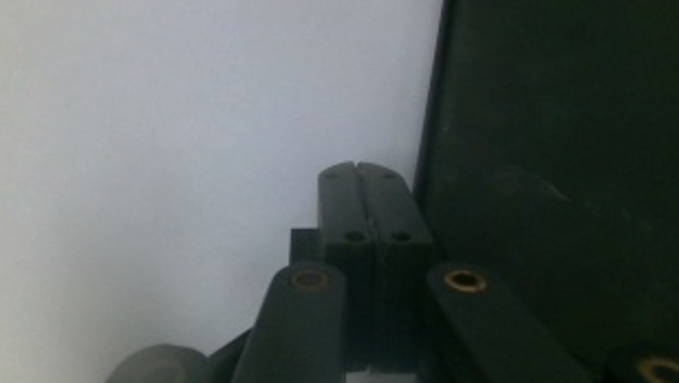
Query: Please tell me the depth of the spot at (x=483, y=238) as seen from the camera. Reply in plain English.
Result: 3.6 inches or so.
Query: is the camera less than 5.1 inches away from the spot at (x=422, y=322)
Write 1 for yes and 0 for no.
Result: 1
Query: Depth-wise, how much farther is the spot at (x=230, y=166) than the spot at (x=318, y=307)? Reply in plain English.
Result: 2.4 inches.
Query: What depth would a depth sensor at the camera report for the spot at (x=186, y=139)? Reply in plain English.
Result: Approximately 5.0 inches.
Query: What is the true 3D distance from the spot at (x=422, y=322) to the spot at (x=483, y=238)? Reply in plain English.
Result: They're about 1.1 inches apart.
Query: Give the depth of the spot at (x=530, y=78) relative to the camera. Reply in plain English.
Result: Its depth is about 3.7 inches.
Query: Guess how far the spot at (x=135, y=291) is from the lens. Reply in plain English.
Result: I'd estimate 4.8 inches.
